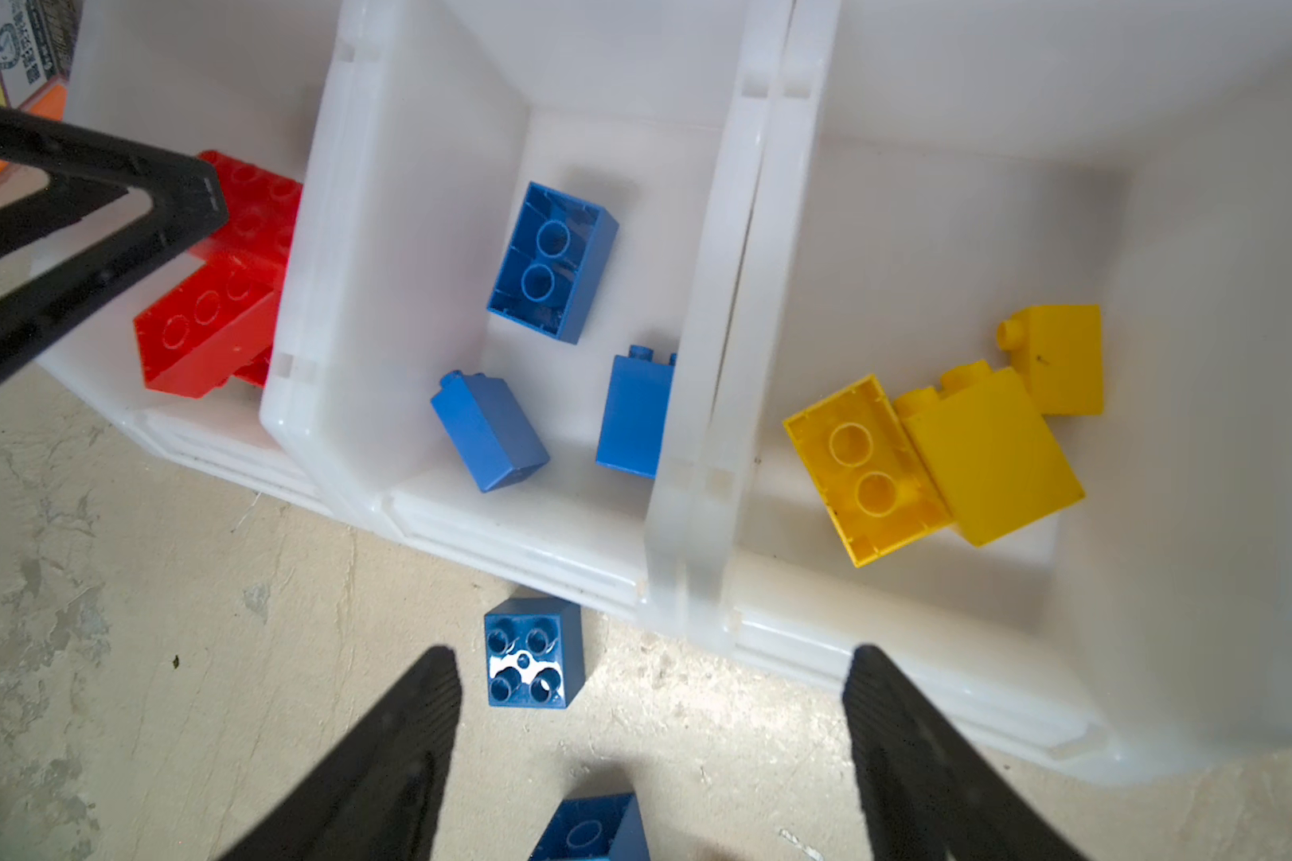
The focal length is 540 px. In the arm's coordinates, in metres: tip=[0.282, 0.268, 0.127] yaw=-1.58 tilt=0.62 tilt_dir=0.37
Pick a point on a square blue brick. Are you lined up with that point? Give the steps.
Square blue brick: pixel (532, 652)
Going straight down, the gripper lands at: (688, 614)
Offset right in the picture: about -0.069 m
Offset up in the picture: about -0.034 m
Picture right, in the arm's axes = (cos(yaw), sin(yaw)) = (cos(-1.58), sin(-1.58)) = (-0.009, -1.000)
Picture up, in the arm's axes = (-sin(yaw), cos(yaw)) = (1.000, -0.009)
Move = offset right * picture right + offset up * picture up = -0.069 * (-0.009, -1.000) + (-0.034) * (1.000, -0.009) = (-0.033, 0.069) m
Target = tip + move = (0.282, 0.268) + (-0.033, 0.069) = (0.249, 0.337) m
Length of the move = sqrt((-0.033)^2 + 0.069^2) = 0.076 m
Lined up (within 0.02 m)? 0.076 >= 0.02, so no
